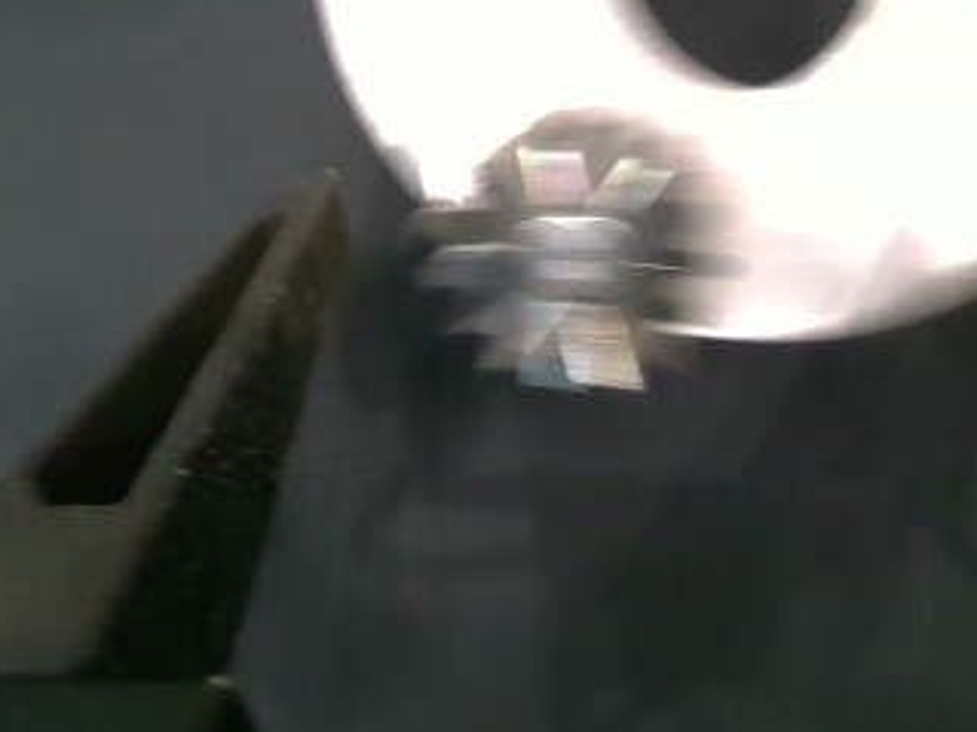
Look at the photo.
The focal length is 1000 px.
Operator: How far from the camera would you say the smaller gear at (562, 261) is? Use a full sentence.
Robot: The camera's distance to the smaller gear at (562, 261) comes out to 6.1 inches.
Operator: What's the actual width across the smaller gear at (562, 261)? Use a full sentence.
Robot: The physical width of the smaller gear at (562, 261) comes out to 1.7 inches.
